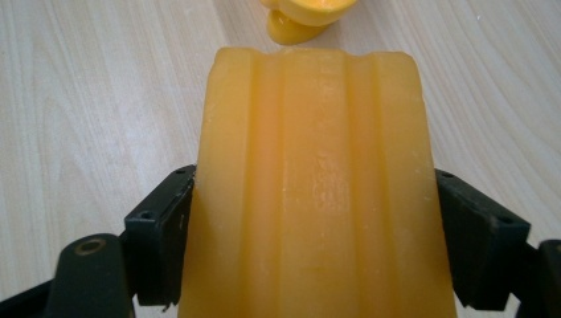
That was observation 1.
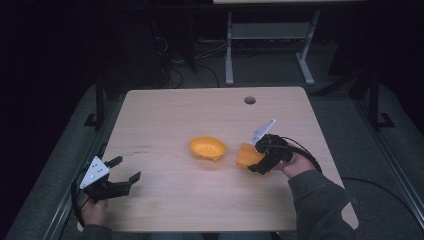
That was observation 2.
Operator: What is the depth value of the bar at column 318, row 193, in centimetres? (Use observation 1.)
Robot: 7.8 centimetres
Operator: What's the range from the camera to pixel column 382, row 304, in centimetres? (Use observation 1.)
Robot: 7.1 centimetres
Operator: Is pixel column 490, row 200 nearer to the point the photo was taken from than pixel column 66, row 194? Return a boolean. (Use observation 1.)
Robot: True
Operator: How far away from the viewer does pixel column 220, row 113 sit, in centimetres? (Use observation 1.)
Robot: 8.6 centimetres
